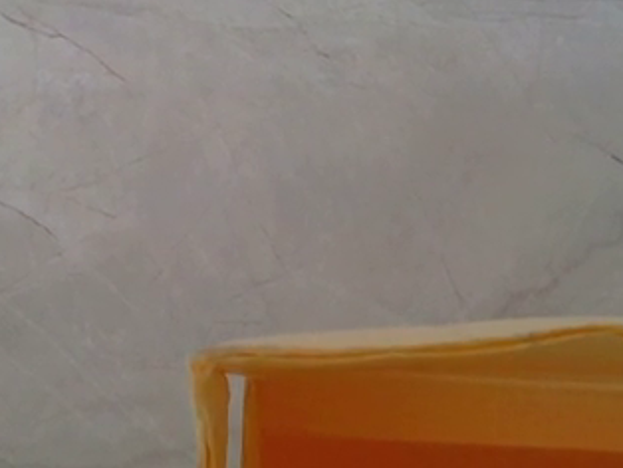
[request] How far away does the point at <38, 177> sit from the point where this was shot? Use a full sentence.
[reply] Measured from the camera, the point at <38, 177> is 22.1 cm away.
[request] Estimate how far from the lens the point at <475, 244> is. Use a full sentence.
[reply] The picture puts the point at <475, 244> at a depth of 21.8 cm.
[request] Could you estimate how far the point at <167, 20> is from the camera? Use a full sentence.
[reply] The picture puts the point at <167, 20> at a depth of 24.5 cm.
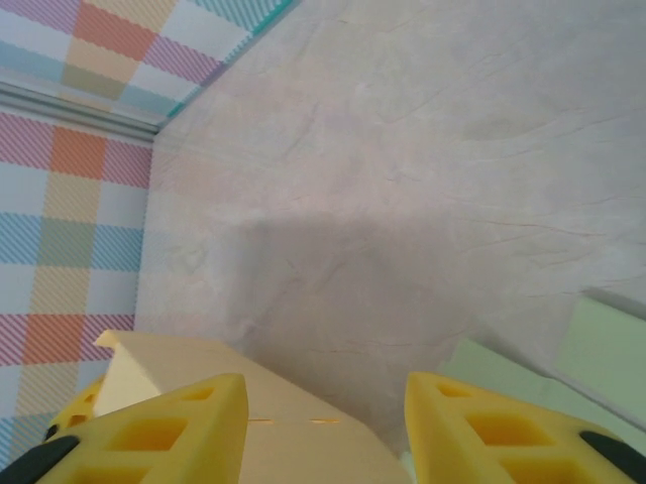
[request] How far away does the point at <347, 466> sit from the point where this was shot? Use a full sentence.
[reply] Measured from the camera, the point at <347, 466> is 17.0 cm away.
[request] Estimate how far from the lens the point at <413, 82> is. Use a full sentence.
[reply] The picture puts the point at <413, 82> at a depth of 25.4 cm.
[request] Could you estimate how far the point at <539, 33> is from the camera? Use a full sentence.
[reply] The picture puts the point at <539, 33> at a depth of 19.2 cm.
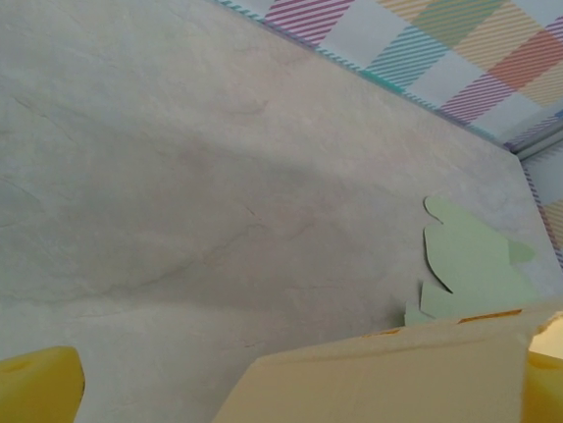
[request] How far away does the point at <485, 20> sit from the point where this was shot? Use a full sentence.
[reply] Measured from the camera, the point at <485, 20> is 52.7 cm away.
[request] Estimate how far from the lens the point at <240, 239> is. Use a full sentence.
[reply] The picture puts the point at <240, 239> at a depth of 32.3 cm.
[request] Could you estimate how far the point at <186, 231> is from the camera? Use a full sentence.
[reply] The picture puts the point at <186, 231> at a depth of 30.0 cm.
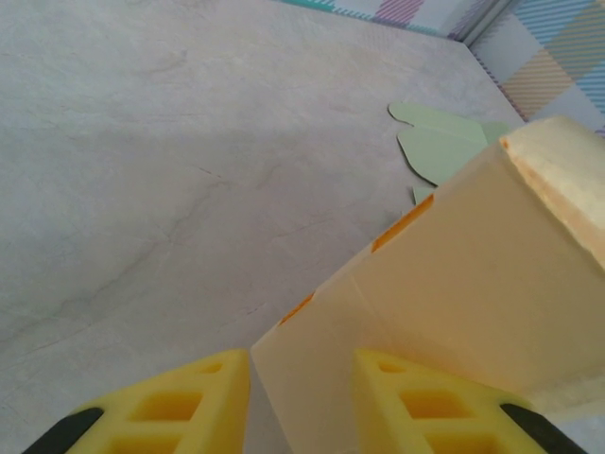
[request] How far away does the point at <541, 322> sit from the point where this was shot? Use a full sentence.
[reply] Measured from the camera, the point at <541, 322> is 6.9 cm away.
[request] Estimate how far from the lens the point at <597, 276> is. Use a full sentence.
[reply] The picture puts the point at <597, 276> at a depth of 6.2 cm.
[request] Could you estimate how far the point at <74, 295> is from the camera? Use a full sentence.
[reply] The picture puts the point at <74, 295> at a depth of 20.5 cm.
